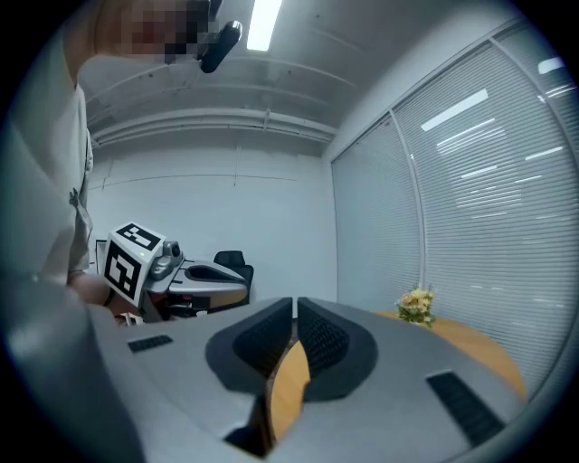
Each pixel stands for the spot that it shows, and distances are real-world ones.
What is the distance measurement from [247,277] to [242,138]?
6.553 feet

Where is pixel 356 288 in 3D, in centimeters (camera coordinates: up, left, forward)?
(-65.9, -71.4, 139.5)

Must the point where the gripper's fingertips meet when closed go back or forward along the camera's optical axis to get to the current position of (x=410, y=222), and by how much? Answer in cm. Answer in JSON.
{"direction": "forward", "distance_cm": 74.5}

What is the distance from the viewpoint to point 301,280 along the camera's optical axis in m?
1.80

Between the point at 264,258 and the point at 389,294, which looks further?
the point at 264,258

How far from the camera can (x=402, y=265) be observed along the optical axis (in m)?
0.91

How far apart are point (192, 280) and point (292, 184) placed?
6.382 ft

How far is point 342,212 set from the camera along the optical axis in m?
1.68

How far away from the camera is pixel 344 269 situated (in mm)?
1633

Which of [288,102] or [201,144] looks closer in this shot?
[201,144]

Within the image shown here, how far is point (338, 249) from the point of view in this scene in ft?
5.78

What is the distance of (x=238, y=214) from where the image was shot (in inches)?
66.62

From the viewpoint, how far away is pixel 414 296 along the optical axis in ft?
1.08

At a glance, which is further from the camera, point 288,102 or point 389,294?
point 288,102

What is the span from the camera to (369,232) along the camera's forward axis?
4.149 ft

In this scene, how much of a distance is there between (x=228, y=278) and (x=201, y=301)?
0.06 meters

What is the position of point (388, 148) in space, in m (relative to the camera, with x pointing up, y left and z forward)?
(0.725, -0.848, 0.970)

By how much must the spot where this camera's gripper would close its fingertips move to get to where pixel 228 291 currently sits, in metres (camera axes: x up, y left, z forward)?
(-0.027, 0.077, 0.051)

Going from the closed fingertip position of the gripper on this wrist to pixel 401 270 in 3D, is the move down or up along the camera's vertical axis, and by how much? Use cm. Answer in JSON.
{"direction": "down", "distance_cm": 27.8}

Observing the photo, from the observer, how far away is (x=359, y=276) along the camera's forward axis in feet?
4.51

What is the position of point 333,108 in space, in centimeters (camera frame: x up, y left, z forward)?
(187.9, -61.7, 166.8)

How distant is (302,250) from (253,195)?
3.289 feet

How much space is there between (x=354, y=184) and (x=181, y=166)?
233.0 cm

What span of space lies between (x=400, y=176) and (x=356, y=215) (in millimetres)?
618

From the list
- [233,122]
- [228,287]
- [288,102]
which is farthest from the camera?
[288,102]

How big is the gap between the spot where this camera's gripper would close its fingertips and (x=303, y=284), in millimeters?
1836

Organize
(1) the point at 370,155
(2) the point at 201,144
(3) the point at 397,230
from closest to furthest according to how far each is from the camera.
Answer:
(3) the point at 397,230, (1) the point at 370,155, (2) the point at 201,144
